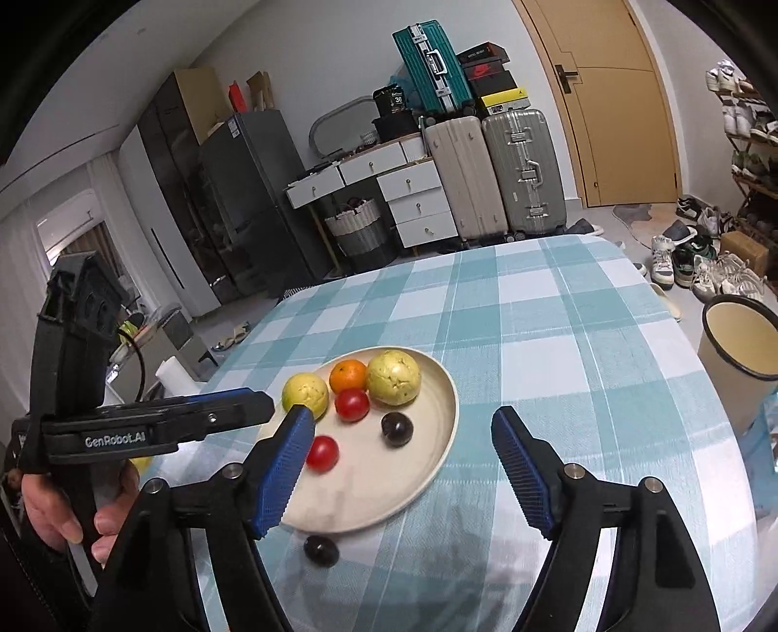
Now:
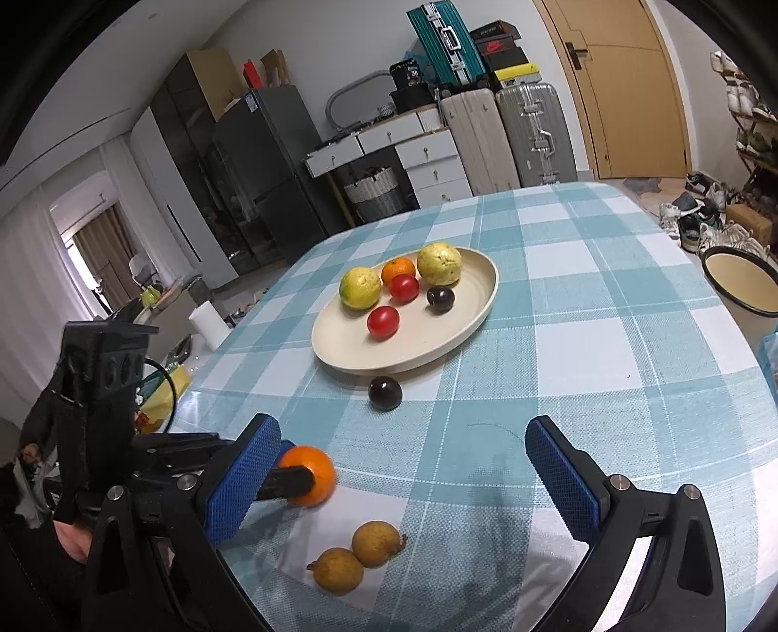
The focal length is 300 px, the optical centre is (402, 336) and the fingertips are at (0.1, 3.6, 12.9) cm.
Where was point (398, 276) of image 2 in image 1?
[346, 390]
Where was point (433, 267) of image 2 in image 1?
[383, 390]
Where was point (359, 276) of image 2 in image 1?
[300, 389]
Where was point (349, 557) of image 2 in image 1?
out of view
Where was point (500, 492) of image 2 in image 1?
out of view
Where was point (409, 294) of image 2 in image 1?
[357, 413]
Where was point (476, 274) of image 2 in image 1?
[435, 390]
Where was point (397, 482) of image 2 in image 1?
out of view
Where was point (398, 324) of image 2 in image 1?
[340, 461]
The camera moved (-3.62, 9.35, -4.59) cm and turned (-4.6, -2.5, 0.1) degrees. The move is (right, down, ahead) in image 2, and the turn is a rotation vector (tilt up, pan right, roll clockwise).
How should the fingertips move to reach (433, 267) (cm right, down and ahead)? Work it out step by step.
Match in image 1: (383, 390)
Lens distortion: small
Without the rotation = (383, 390) rotated by (4.6, 2.5, -0.1) degrees = (396, 365)
Disparity in y = 365 − 267 = 98 px
Pixels from centre = 365 − 336 = 29 px
Depth = (focal length × move down − pixels from centre × move ahead) ÷ disparity = (300 × 9.35 − 29 × (-4.59)) ÷ 98 = (2805 − (-133.11)) ÷ 98 = 2938.11 ÷ 98 = 30.0 cm
Right of the camera ≈ 3.2 cm
Down from the camera ≈ -7.1 cm
Offset = (right, down, depth) − fingertips = (3.2, -7.1, 30.0) − (0.1, 3.6, 12.9) = (3.1, -10.7, 17.1) cm
Between the fingers? no
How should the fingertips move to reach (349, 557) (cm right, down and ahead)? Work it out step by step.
Match in image 1: out of view, so can't triangulate
Depth by eye ≈ 12.4 cm
Right of the camera ≈ -2.8 cm
Down from the camera ≈ 11.6 cm
Offset = (right, down, depth) − fingertips = (-2.8, 11.6, 12.4) − (0.1, 3.6, 12.9) = (-2.9, 8.0, -0.5) cm
Between the fingers? no
